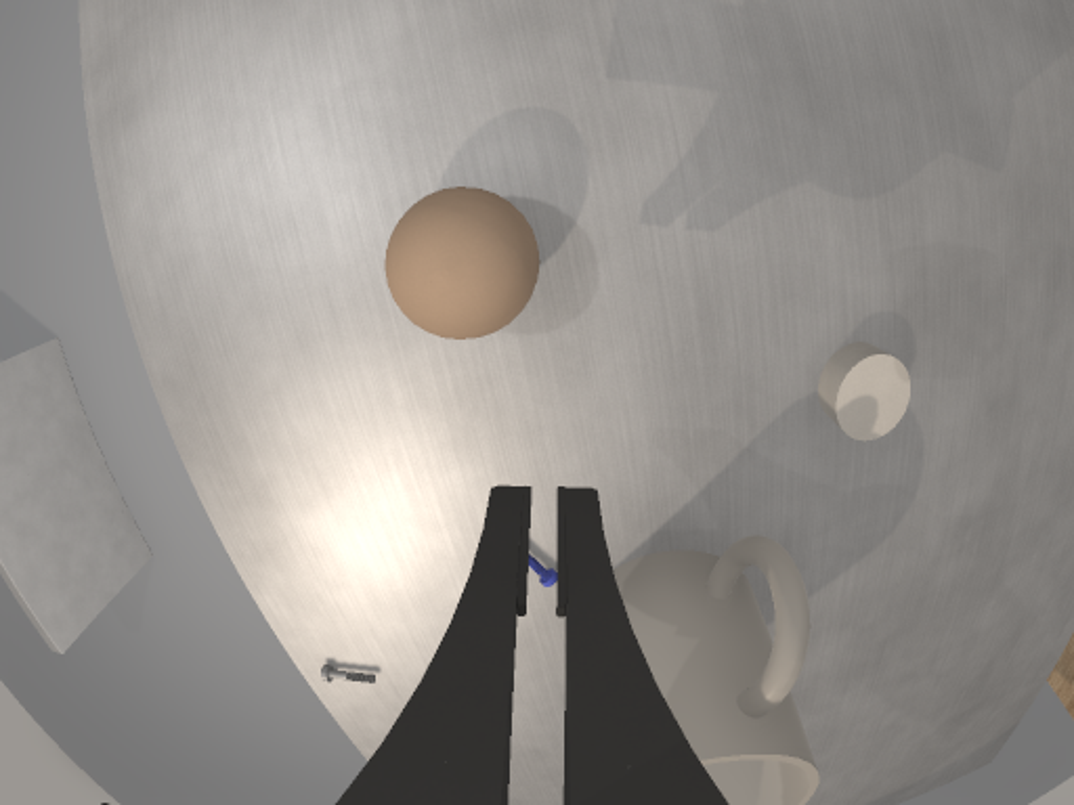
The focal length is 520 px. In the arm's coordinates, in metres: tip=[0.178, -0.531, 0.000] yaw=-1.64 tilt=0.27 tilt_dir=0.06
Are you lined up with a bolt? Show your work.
Bolt: at (542, 573)
Where the gripper would land: (554, 386)
Gap right in the picture ≈ -0.003 m
Gap up in the picture ≈ -0.075 m
Picture right, in the arm's axes = (cos(yaw), sin(yaw)) = (cos(-1.64), sin(-1.64)) = (-0.069, -0.998)
Picture up, in the arm's axes = (-sin(yaw), cos(yaw)) = (0.998, -0.069)
Move = gap right × picture right + gap up × picture up = -0.003 × (-0.069, -0.998) + (-0.075) × (0.998, -0.069) = (-0.075, 0.008) m
Target = tip + move = (0.178, -0.531) + (-0.075, 0.008) = (0.103, -0.523) m
Distance to move = √((-0.075)² + 0.008²) = 0.075 m
Lined up (within 0.02 m)? 0.075 ≥ 0.02, so no
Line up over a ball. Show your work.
Ball: at (462, 263)
Where the gripper would land: (554, 386)
Gap right in the picture ≈ -0.021 m
Gap up in the picture ≈ 0.046 m
Picture right, in the arm's axes = (cos(yaw), sin(yaw)) = (cos(-1.64), sin(-1.64)) = (-0.069, -0.998)
Picture up, in the arm's axes = (-sin(yaw), cos(yaw)) = (0.998, -0.069)
Move = gap right × picture right + gap up × picture up = -0.021 × (-0.069, -0.998) + 0.046 × (0.998, -0.069) = (0.047, 0.018) m
Target = tip + move = (0.178, -0.531) + (0.047, 0.018) = (0.225, -0.513) m
Distance to move = √(0.047² + 0.018²) = 0.050 m
Lined up already (within 0.02 m)? 0.050 ≥ 0.02, so no
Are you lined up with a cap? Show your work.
Cap: at (865, 390)
Where the gripper would land: (554, 386)
Gap right in the picture ≈ 0.106 m
Gap up in the picture ≈ 0.008 m
Picture right, in the arm's axes = (cos(yaw), sin(yaw)) = (cos(-1.64), sin(-1.64)) = (-0.069, -0.998)
Picture up, in the arm's axes = (-sin(yaw), cos(yaw)) = (0.998, -0.069)
Move = gap right × picture right + gap up × picture up = 0.106 × (-0.069, -0.998) + 0.008 × (0.998, -0.069) = (0.001, -0.106) m
Target = tip + move = (0.178, -0.531) + (0.001, -0.106) = (0.179, -0.637) m
Distance to move = √(0.001² + (-0.106)²) = 0.106 m
Lined up (within 0.02 m)? 0.106 ≥ 0.02, so no
